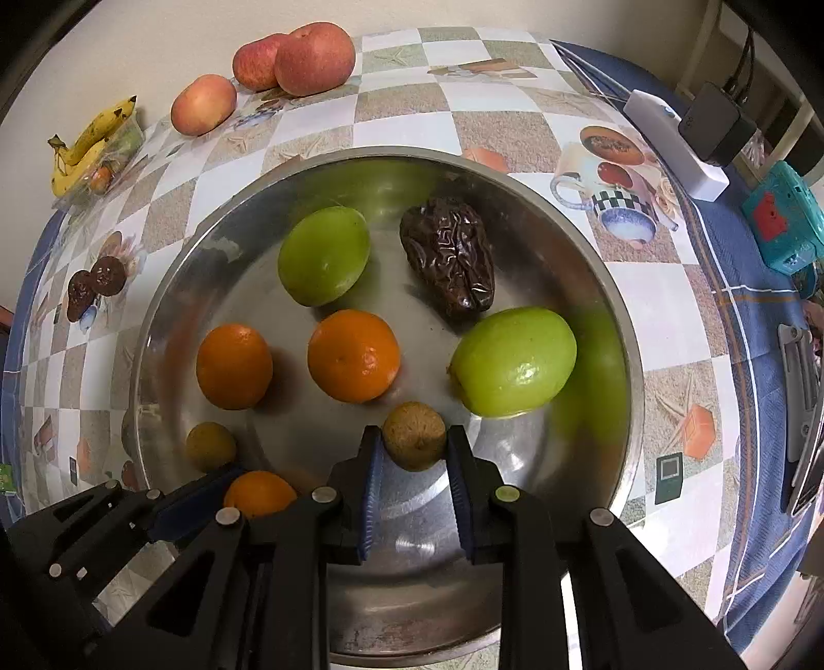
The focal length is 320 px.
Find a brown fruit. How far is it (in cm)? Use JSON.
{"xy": [413, 436], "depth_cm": 11.0}
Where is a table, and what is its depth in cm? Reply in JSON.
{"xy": [391, 111], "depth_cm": 17.5}
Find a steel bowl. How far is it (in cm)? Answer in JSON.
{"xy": [625, 330], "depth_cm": 10.1}
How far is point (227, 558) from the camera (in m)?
0.052
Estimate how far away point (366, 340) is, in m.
0.112
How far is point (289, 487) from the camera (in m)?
0.117
